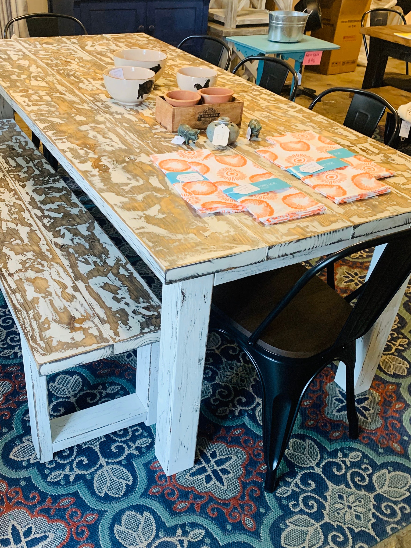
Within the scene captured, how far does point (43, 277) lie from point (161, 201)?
0.47 metres

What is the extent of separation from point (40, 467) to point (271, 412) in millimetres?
694

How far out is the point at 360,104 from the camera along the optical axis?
84.2 inches

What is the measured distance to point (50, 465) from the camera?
5.08 feet

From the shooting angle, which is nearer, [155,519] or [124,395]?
[155,519]

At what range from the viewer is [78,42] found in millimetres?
2676

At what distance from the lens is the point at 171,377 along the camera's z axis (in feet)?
4.43

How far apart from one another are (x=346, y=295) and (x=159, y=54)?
4.10 ft

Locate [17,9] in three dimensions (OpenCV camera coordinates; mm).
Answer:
(-1337, -1876, 3750)

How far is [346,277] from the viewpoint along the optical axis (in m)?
2.52

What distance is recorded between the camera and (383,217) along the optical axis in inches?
52.5

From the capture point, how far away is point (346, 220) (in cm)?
130

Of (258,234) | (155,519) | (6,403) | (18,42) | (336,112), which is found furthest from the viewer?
(336,112)

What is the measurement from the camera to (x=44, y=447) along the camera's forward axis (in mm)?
1517

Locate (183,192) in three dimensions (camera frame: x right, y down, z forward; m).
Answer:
(-0.06, -0.21, 1.35)

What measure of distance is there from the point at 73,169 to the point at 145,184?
8.6 inches

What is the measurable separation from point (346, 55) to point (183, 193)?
15.8 ft

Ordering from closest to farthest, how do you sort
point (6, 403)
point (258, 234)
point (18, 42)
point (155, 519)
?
point (258, 234)
point (155, 519)
point (6, 403)
point (18, 42)

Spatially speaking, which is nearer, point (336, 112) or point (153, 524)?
point (153, 524)

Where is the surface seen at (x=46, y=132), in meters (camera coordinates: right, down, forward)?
(-0.50, -0.44, 1.65)

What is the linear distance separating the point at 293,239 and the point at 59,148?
2.52 feet

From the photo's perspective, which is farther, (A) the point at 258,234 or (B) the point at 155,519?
(B) the point at 155,519

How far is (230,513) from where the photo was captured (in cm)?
147
